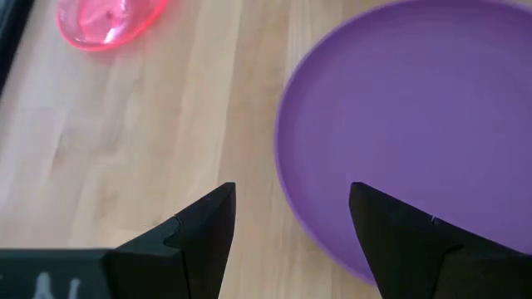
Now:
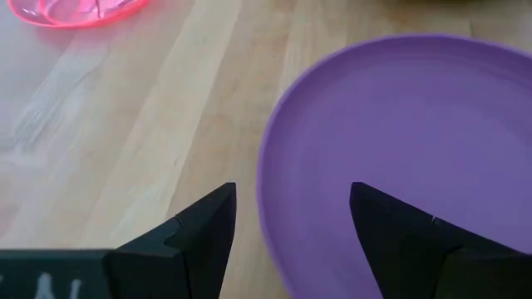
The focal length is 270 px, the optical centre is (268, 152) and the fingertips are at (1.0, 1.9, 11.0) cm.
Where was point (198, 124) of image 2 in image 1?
[227, 112]
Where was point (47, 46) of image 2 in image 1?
[98, 65]
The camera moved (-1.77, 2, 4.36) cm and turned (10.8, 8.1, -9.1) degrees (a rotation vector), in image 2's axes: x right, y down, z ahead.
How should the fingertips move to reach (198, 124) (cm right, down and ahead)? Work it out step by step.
Same point in image 1: (227, 112)
Lens distortion: small
Without the rotation = (227, 112) rotated by (-10.8, -8.1, 9.1) degrees = (191, 153)
Parallax in y = 153 - 124 = 29 px
Pixels from centre = 153 - 152 = 1 px
Depth = (focal length * move down - pixels from centre * move ahead) / parallax = (270 * 2 - 1 * 4.36) / 29 = (540 - 4.36) / 29 = 535.64 / 29 = 18.5 cm
Right of the camera = (x - centre x) * depth / focal length = (198 - 268) * 18.5 / 270 = -4.8 cm
Down from the camera = (y - centre y) * depth / focal length = (124 - 152) * 18.5 / 270 = -1.9 cm
From the fingertips = (right, down, depth) - fingertips = (-4.8, -1.9, 18.5) - (1.0, 1.9, 11.0) = (-5.8, -3.8, 7.5) cm
Between the fingers? no
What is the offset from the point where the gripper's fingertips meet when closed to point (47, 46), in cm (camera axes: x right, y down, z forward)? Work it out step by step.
Same point in image 1: (98, 65)
Lens distortion: small
Without the rotation = (98, 65) rotated by (-10.8, -8.1, 9.1) degrees = (64, 83)
Parallax in y = 83 - 46 = 37 px
Pixels from centre = 83 - 152 = -69 px
Depth = (focal length * move down - pixels from centre * move ahead) / parallax = (270 * 2 - (-69) * 4.36) / 37 = (540 - (-300.84)) / 37 = 840.84 / 37 = 22.7 cm
Right of the camera: about -18.8 cm
Down from the camera: about -9.0 cm
From the fingertips = (right, down, depth) - fingertips = (-18.8, -9.0, 22.7) - (1.0, 1.9, 11.0) = (-19.8, -10.9, 11.7) cm
Between the fingers? no
